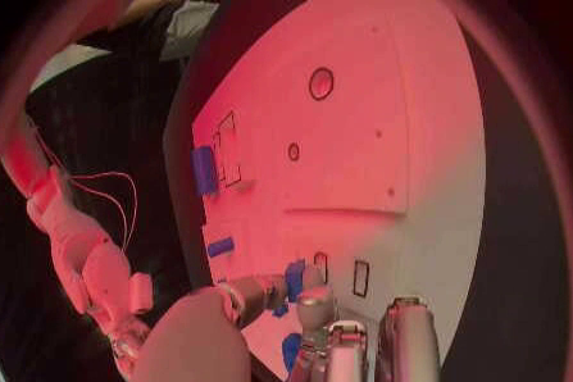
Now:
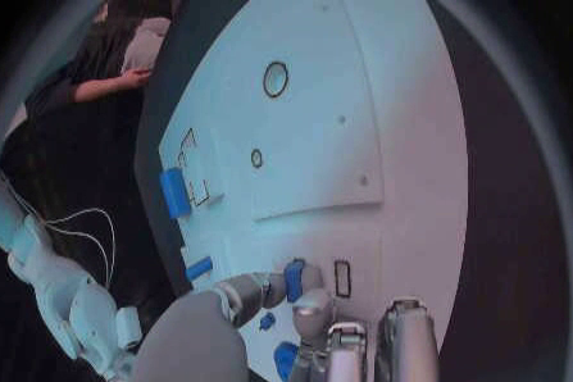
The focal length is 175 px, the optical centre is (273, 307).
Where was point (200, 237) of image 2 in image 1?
[225, 218]
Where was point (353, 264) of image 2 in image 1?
[372, 266]
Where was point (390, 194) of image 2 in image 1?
[413, 208]
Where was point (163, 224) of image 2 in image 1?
[187, 200]
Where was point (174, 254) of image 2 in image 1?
[195, 230]
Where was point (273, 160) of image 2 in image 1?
[310, 158]
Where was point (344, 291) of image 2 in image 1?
[360, 290]
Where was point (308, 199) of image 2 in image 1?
[338, 199]
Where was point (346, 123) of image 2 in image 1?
[382, 138]
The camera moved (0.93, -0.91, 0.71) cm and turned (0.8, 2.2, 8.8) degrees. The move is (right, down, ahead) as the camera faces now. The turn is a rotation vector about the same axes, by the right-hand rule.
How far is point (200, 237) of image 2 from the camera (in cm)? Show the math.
In image 1: (225, 218)
Lens distortion: too large to triangulate
Depth by eye ≈ 22.9 cm
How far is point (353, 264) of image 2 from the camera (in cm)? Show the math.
In image 1: (372, 266)
Lens distortion: too large to triangulate
Depth by eye ≈ 10.9 cm
